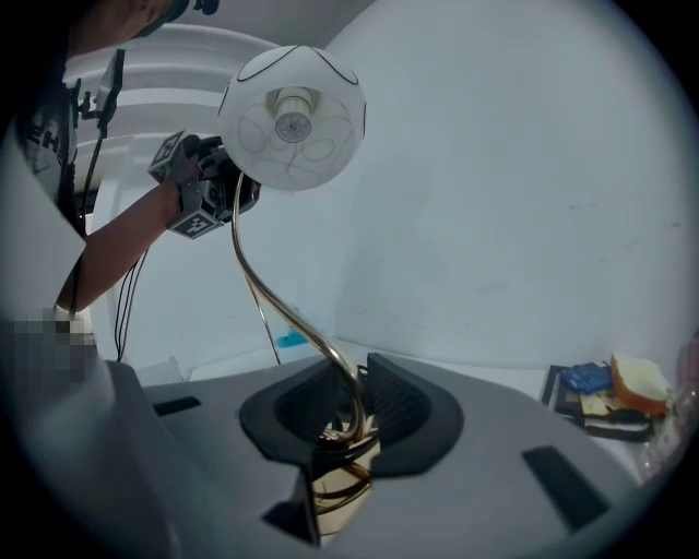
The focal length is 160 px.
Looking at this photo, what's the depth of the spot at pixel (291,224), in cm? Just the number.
86.9
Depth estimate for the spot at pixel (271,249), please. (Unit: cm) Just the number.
78.6
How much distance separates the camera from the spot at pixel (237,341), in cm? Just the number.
63.0
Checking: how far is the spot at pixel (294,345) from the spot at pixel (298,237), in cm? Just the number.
53.9
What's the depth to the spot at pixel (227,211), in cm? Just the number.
19.9
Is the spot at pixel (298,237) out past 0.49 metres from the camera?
Yes
